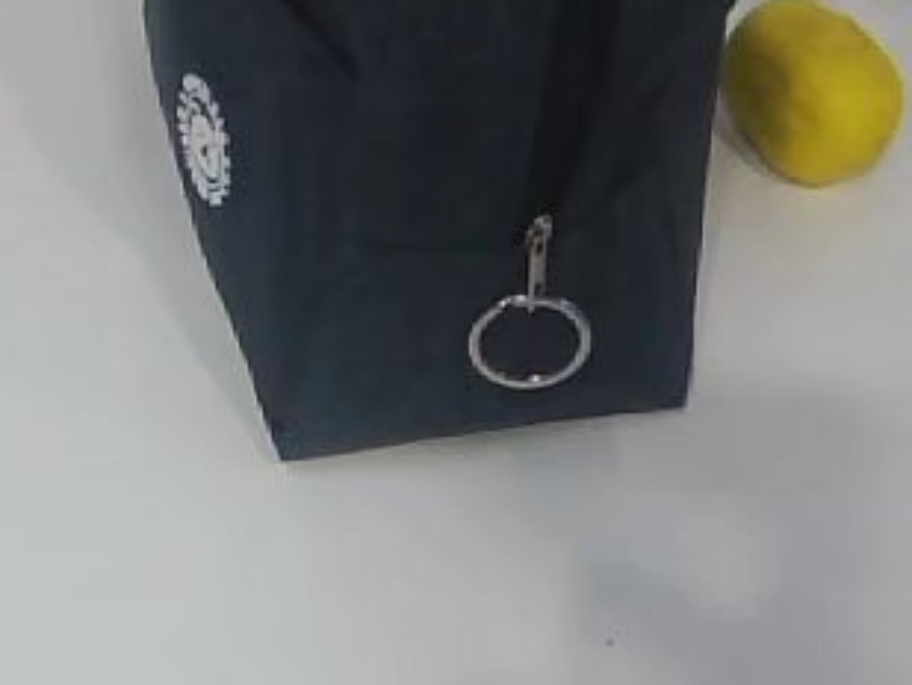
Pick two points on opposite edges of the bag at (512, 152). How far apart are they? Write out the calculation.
True size ≈ 13.7 cm
Opposite edges: (175, 152), (706, 152)
Size in pixels = 706 - 175 = 531 px
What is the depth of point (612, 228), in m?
0.329
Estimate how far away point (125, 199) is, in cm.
43.4
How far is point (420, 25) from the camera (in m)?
0.283
